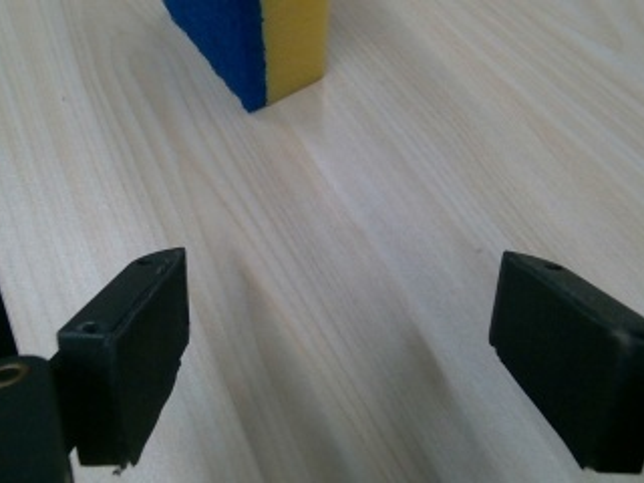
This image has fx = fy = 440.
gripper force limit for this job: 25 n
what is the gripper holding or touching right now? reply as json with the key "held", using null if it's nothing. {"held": null}
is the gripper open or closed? it's open
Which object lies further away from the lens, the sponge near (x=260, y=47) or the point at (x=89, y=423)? the sponge near (x=260, y=47)
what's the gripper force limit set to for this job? the gripper force limit is 25 n.
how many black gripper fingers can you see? there are two black gripper fingers.
